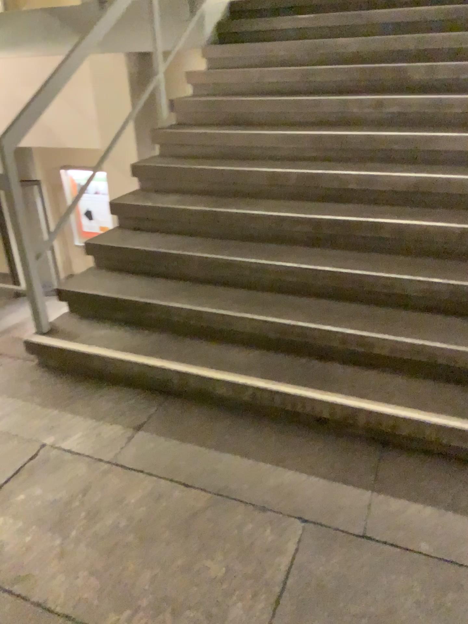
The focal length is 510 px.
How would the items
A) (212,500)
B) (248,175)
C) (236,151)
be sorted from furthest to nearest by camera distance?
(236,151) > (248,175) > (212,500)

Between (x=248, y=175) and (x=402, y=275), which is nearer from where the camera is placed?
(x=402, y=275)

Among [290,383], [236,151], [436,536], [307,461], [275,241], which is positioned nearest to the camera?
[436,536]

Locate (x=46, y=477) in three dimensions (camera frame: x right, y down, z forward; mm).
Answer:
(-698, 645, 1917)

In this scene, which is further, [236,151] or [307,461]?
[236,151]

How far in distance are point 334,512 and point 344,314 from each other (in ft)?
2.96

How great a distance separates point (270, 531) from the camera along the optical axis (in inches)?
65.4

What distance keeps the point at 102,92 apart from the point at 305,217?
8.87 feet

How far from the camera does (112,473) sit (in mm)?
1923

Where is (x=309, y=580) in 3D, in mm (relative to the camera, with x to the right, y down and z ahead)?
(224, 805, 1502)

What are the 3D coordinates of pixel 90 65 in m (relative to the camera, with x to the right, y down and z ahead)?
(-1.22, -2.04, 4.36)

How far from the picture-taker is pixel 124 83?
442 cm

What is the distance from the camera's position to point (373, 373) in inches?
85.5

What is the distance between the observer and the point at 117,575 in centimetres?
154

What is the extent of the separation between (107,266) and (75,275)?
0.21m

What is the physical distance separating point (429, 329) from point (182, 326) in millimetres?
1152

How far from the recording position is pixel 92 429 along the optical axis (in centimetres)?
216

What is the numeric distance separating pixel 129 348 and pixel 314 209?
1.21 metres

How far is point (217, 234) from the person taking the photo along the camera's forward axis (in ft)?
9.36

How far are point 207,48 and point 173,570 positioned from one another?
140 inches

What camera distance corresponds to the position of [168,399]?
2.32 m

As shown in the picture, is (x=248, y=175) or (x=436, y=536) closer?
(x=436, y=536)

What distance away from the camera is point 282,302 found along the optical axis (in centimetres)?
246
